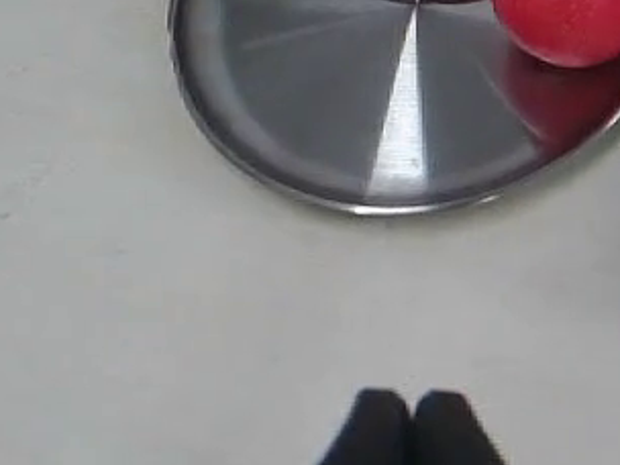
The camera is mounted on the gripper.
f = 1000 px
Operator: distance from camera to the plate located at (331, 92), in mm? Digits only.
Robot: 516
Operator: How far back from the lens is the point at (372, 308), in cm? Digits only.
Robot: 46.5
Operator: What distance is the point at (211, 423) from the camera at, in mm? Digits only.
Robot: 461
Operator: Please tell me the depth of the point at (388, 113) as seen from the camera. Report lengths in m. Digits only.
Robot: 0.502
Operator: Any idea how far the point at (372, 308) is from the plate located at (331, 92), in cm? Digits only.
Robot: 12.0
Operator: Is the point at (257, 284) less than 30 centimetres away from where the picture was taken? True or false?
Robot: false
